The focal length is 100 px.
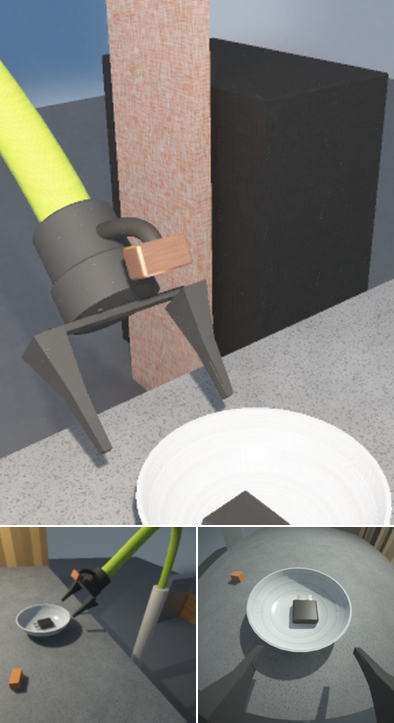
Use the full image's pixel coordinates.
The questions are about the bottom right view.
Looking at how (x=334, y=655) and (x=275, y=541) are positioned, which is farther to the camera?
(x=275, y=541)

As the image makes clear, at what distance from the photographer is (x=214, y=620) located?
0.605 ft

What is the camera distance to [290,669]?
146mm

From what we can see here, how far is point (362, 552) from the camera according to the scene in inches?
15.89

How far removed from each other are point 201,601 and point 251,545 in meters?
0.392

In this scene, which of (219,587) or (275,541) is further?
(275,541)

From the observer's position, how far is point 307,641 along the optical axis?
150 millimetres

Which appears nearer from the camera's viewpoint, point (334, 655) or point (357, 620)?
point (334, 655)

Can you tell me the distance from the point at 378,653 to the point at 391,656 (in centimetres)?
4.6

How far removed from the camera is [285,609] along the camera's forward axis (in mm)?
191

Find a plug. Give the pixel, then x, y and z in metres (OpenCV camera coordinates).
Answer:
[305,611], at (0.015, -0.023, 0.171)

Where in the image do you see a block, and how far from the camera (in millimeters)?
(237, 576), 221 millimeters

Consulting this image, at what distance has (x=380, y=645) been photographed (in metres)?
0.161

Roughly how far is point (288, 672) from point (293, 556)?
344 mm

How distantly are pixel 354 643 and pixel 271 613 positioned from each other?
0.162 meters

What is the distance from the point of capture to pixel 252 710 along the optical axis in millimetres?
112

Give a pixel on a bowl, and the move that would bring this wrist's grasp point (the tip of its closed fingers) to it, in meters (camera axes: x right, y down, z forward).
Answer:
(278, 606), offset (-0.049, -0.064, 0.088)

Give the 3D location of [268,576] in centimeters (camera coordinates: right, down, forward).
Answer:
(-5.4, -9.2, 17.5)

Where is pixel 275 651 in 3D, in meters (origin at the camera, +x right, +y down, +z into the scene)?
(-0.034, 0.043, 0.159)

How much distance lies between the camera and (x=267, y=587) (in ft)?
0.605
